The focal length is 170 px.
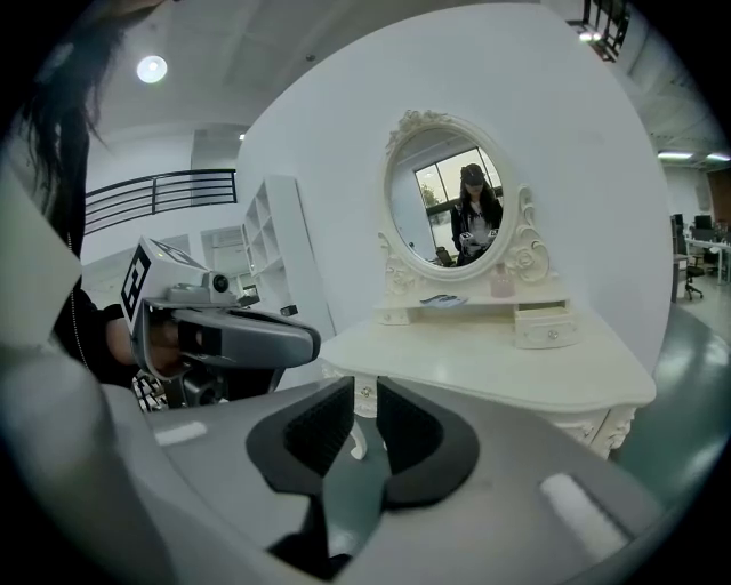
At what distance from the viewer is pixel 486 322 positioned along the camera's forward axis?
1.693ft

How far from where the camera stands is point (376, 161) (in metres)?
0.708

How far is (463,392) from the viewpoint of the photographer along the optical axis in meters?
0.293

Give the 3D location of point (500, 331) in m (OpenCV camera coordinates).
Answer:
(0.404, 0.122, 0.435)

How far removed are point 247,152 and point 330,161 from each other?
7.439 feet

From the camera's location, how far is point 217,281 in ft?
0.446

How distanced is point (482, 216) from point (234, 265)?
4329mm

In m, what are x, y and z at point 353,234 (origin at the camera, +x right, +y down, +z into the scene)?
(-0.071, -0.321, 0.951)

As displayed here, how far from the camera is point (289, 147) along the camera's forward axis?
116.0cm

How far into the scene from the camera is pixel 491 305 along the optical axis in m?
0.529

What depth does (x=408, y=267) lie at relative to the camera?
2.441 feet

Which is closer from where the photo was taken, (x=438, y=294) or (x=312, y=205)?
(x=438, y=294)

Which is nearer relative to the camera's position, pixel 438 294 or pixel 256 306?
pixel 438 294

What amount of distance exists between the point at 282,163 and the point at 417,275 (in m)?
1.584

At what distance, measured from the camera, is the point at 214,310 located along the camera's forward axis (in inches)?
4.67

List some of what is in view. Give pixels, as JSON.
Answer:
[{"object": "white vanity leg", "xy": [358, 434]}]

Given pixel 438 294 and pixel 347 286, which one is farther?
pixel 347 286

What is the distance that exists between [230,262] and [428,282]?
13.634 feet
